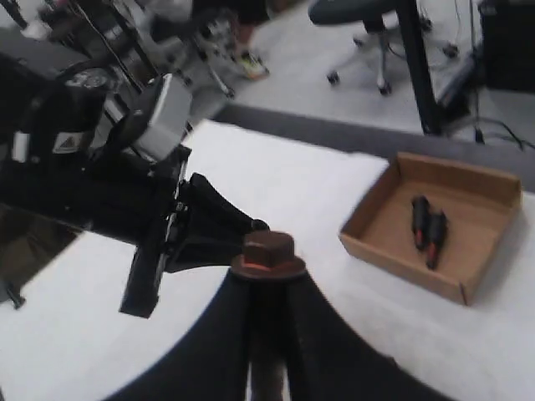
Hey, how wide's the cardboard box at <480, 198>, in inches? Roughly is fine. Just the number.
7

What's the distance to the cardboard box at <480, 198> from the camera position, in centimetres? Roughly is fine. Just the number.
51

